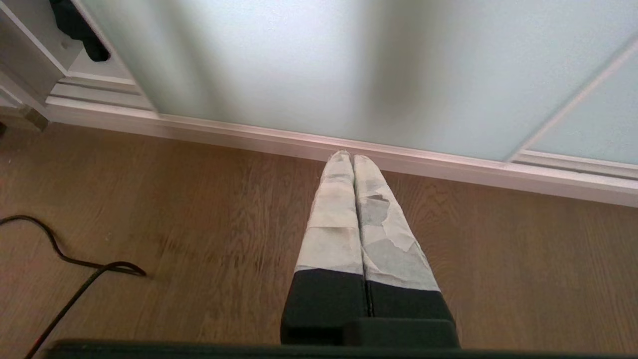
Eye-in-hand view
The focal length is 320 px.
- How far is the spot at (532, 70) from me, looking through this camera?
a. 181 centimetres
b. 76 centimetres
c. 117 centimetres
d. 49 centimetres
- d.
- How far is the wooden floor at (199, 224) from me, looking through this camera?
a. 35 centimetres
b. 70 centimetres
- b.
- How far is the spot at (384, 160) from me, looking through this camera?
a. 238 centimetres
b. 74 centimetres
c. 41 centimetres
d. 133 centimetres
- b.
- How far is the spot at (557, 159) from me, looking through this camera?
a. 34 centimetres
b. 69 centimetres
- b.
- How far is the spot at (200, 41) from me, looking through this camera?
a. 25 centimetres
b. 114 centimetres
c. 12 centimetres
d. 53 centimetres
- d.
